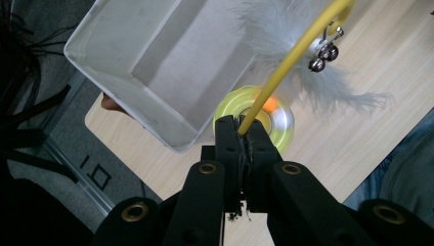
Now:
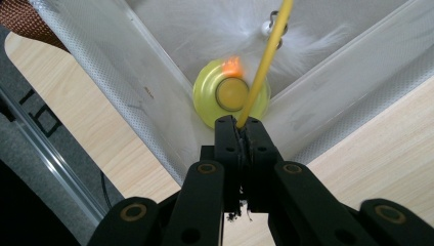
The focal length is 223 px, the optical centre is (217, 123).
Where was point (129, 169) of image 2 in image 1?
[160, 176]
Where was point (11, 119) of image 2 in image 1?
[75, 181]
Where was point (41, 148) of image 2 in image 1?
[98, 200]
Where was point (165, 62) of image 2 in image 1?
[169, 108]
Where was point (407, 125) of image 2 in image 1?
[314, 109]
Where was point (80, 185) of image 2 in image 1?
hidden
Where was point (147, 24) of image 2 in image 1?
[156, 90]
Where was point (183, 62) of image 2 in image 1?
[178, 105]
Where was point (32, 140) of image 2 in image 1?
[91, 195]
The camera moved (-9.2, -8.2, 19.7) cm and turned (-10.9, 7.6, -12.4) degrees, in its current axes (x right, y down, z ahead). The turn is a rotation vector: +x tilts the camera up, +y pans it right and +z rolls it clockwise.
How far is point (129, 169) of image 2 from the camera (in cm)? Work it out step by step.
Same point in image 1: (160, 176)
Lens distortion: small
Without the rotation = (160, 176) rotated by (10.9, -7.6, 12.4) degrees = (123, 117)
Parallax in y = 117 - 169 = -52 px
Pixels from centre = 117 - 123 = -6 px
Depth = (focal length * move down - pixels from centre * move ahead) / parallax = (223 * (-8.2) - (-6) * 19.7) / (-52) = (-1828.6 - (-118.2)) / (-52) = -1710.4 / (-52) = 32.9 cm
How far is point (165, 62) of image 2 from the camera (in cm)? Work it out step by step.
Same point in image 1: (169, 108)
Lens distortion: small
Without the rotation = (169, 108) rotated by (10.9, -7.6, 12.4) degrees = (144, 49)
Parallax in x = 144 - 165 = -21 px
Pixels from centre = 144 - 217 = -73 px
Depth = (focal length * move right - pixels from centre * move ahead) / parallax = (223 * (-9.2) - (-73) * 19.7) / (-21) = (-2051.6 - (-1438.1)) / (-21) = -613.5 / (-21) = 29.2 cm
